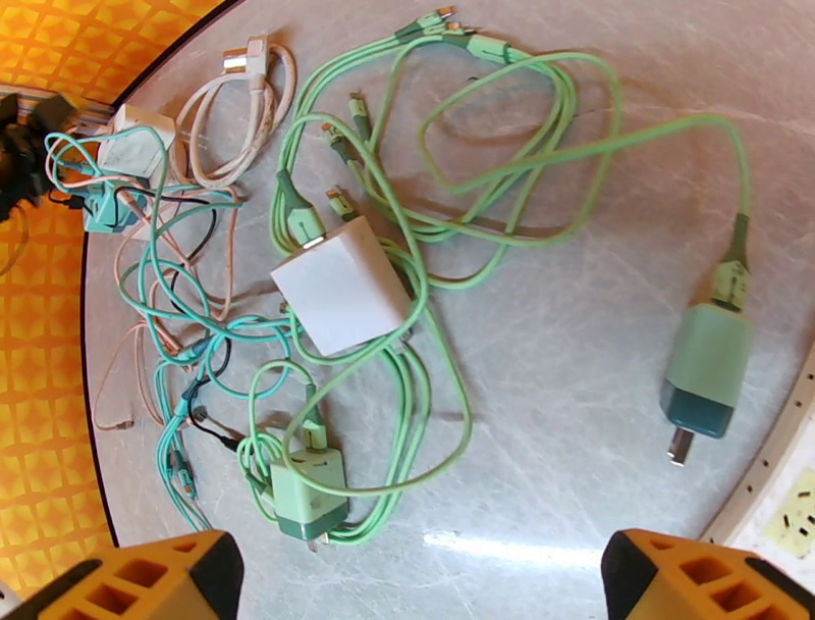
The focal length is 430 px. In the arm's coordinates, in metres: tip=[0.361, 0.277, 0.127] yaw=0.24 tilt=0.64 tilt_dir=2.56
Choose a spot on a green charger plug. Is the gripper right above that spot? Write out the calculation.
Green charger plug: pixel (707, 373)
Spot straight below the gripper: (539, 433)
Offset right in the image ~ 0.072 m
Offset up in the image ~ 0.034 m
Image right, in the arm's axes = (cos(yaw), sin(yaw)) = (cos(0.24), sin(0.24)) = (0.971, 0.238)
Image up, in the arm's axes = (-sin(yaw), cos(yaw)) = (-0.238, 0.971)
Move = offset right * image right + offset up * image up = 0.072 * (0.971, 0.238) + 0.034 * (-0.238, 0.971) = (0.062, 0.050) m
Goal = tip + move = (0.361, 0.277) + (0.062, 0.050) = (0.423, 0.327) m
Distance to move = sqrt(0.062**2 + 0.050**2) = 0.080 m
Lined up (within 0.02 m)? 0.080 >= 0.02, so no
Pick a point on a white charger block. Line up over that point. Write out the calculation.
White charger block: pixel (341, 291)
Spot straight below the gripper: (539, 433)
Offset right in the image ~ -0.078 m
Offset up in the image ~ 0.065 m
Image right, in the arm's axes = (cos(yaw), sin(yaw)) = (cos(0.24), sin(0.24)) = (0.971, 0.238)
Image up, in the arm's axes = (-sin(yaw), cos(yaw)) = (-0.238, 0.971)
Move = offset right * image right + offset up * image up = -0.078 * (0.971, 0.238) + 0.065 * (-0.238, 0.971) = (-0.091, 0.045) m
Goal = tip + move = (0.361, 0.277) + (-0.091, 0.045) = (0.270, 0.322) m
Distance to move = sqrt((-0.091)**2 + 0.045**2) = 0.102 m
Lined up already (within 0.02 m)? 0.102 >= 0.02, so no
